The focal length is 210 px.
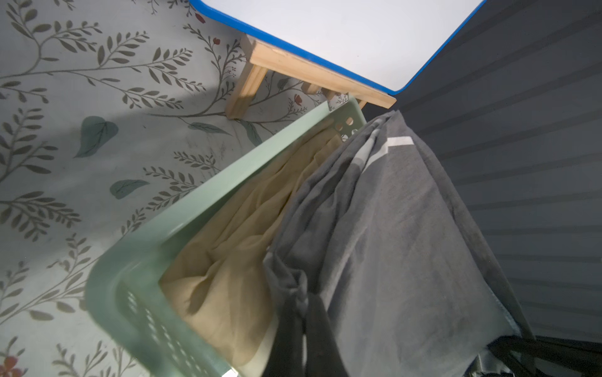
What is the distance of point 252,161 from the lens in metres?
0.131

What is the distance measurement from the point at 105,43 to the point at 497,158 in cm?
53.7

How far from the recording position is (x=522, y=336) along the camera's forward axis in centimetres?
19.5

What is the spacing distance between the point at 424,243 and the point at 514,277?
17.27 inches

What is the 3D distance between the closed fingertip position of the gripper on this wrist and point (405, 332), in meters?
0.117

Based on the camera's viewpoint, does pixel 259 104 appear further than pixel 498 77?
No

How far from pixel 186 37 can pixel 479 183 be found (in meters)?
0.504

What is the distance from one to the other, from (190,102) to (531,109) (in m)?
0.470

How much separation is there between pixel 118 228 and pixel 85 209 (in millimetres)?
22

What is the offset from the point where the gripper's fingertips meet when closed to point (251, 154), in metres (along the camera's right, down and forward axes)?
(-0.030, -0.070, 0.036)

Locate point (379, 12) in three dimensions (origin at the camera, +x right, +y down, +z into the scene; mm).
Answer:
(69, -142, 183)

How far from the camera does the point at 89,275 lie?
7.9 cm

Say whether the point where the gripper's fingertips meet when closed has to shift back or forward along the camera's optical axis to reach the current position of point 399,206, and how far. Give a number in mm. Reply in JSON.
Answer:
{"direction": "forward", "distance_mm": 74}

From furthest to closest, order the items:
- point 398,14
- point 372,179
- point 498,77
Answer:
point 498,77 > point 398,14 > point 372,179

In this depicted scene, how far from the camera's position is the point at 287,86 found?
0.935 ft

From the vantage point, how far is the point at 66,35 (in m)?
0.146

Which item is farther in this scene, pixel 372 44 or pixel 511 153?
pixel 511 153

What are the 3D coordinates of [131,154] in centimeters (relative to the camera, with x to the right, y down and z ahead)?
(-12.8, -2.4, 15.9)

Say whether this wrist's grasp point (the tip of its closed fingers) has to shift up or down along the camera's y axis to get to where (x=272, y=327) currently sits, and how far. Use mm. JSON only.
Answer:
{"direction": "down", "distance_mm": 20}

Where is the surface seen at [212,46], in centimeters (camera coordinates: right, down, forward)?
(-9.2, -13.8, 22.0)

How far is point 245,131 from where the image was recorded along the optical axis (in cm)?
22.8

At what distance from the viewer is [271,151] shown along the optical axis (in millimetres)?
143

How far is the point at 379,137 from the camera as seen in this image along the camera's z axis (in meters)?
0.166

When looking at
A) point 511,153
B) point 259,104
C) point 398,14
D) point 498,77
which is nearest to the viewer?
point 398,14

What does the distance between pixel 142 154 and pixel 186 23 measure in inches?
5.26

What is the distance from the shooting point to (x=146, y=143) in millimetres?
167
